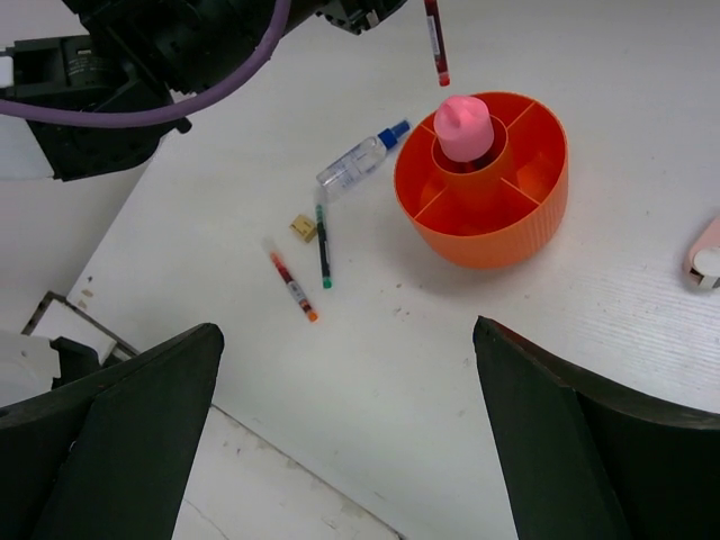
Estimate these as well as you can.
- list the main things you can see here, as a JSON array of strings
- ["robot arm", "purple cable", "orange round organiser", "pink object in the organiser", "clear bottle with blue cap", "green-tipped pen", "orange-tipped pen", "red-tipped pen", "small tan block", "pink and white object at the right edge", "white table", "black gripper fingers"]
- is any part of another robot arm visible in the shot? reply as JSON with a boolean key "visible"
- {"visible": true}
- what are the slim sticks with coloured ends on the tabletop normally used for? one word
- writing
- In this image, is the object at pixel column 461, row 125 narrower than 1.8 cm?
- No.
